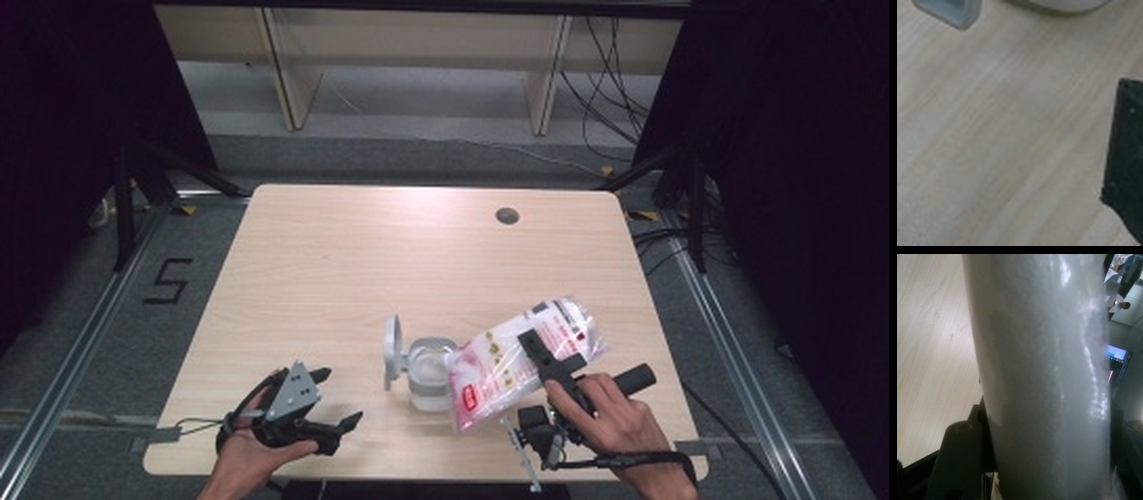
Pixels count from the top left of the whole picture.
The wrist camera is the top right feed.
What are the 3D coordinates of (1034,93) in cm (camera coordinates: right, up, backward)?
(0.4, 1.0, -17.9)

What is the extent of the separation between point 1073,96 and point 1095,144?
0.018 metres

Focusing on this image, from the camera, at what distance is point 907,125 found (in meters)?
0.166

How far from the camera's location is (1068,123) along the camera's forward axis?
0.176m

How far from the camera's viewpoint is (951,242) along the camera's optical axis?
0.149 metres

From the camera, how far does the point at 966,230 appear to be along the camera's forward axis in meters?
0.152

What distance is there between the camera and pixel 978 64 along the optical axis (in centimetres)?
18.2

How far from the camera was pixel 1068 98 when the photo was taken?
18.0 centimetres

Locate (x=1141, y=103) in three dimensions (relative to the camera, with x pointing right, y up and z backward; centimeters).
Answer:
(1.9, 0.3, -9.6)

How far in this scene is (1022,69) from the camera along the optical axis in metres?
0.184

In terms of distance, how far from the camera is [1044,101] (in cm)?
17.8

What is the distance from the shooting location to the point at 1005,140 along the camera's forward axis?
168 mm

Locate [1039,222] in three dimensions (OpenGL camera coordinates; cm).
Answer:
(0.4, -2.7, -15.7)
